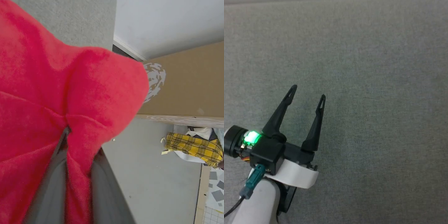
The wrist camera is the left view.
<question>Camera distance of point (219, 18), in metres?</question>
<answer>0.512 m</answer>
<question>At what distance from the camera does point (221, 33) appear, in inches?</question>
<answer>22.0 in</answer>
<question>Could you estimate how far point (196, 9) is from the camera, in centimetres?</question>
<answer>49.0 cm</answer>
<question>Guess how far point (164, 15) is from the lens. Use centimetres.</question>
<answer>52.1 cm</answer>
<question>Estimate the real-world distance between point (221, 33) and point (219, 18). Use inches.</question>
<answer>2.5 in</answer>
